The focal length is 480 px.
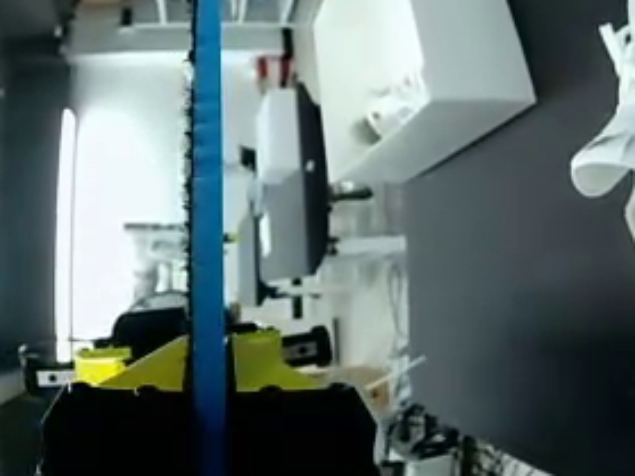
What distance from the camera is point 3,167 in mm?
4146

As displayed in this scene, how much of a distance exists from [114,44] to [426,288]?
4.803 m

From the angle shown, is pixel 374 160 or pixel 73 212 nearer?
pixel 374 160

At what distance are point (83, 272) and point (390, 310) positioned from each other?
10.141ft

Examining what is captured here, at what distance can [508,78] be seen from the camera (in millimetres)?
470

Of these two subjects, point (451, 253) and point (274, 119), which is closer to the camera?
point (451, 253)

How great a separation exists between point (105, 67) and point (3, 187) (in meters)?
1.697

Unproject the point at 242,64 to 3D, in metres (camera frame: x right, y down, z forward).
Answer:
(-0.798, -1.907, 5.035)

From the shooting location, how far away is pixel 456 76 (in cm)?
45.0

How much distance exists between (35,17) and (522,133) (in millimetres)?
5118

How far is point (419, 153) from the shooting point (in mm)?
649

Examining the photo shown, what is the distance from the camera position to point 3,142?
4134 mm

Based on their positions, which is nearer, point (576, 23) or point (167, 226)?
point (576, 23)

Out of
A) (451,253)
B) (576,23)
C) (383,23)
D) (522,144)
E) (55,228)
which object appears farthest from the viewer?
(55,228)

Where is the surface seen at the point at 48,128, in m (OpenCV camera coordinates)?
(-2.730, -1.085, 4.289)

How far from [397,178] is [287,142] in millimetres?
1000

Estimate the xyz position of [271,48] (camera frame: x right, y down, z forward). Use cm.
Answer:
(-45.9, -207.2, 501.0)

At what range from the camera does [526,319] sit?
0.521 metres

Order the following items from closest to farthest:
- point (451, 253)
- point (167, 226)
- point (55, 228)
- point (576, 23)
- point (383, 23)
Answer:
point (576, 23), point (383, 23), point (451, 253), point (167, 226), point (55, 228)

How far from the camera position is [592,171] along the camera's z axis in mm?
237

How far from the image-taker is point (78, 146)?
4397mm

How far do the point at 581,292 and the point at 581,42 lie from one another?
23.8cm

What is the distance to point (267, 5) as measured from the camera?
4892 millimetres
